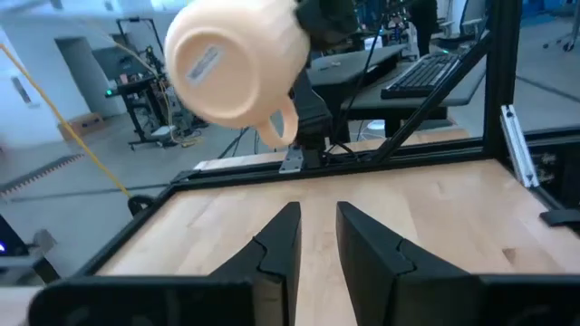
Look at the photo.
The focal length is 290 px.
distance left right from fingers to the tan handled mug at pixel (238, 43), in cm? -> left 4.6 cm
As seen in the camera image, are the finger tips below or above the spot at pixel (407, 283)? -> above
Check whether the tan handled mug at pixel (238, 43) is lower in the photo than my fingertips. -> no
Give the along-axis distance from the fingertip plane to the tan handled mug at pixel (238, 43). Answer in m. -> 0.111 m
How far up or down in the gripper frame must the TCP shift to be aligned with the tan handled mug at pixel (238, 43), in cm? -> up 6.5 cm
